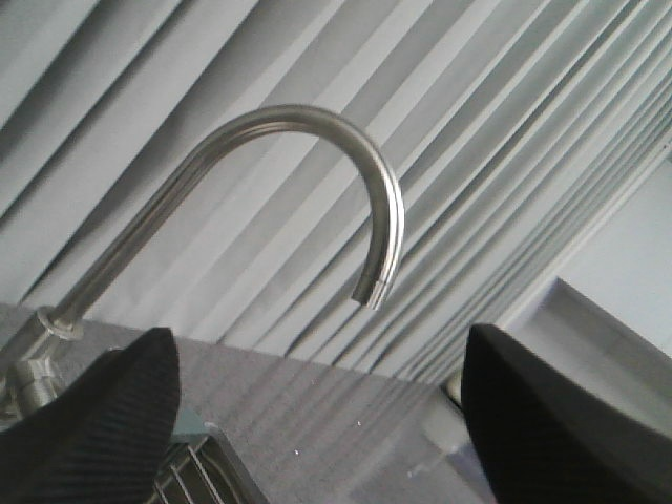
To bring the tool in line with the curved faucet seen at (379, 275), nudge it right.
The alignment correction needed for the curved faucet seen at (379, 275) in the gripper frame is 0.045 meters to the right and 0.088 meters down.
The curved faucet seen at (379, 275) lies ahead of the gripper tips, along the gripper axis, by 0.216 meters.
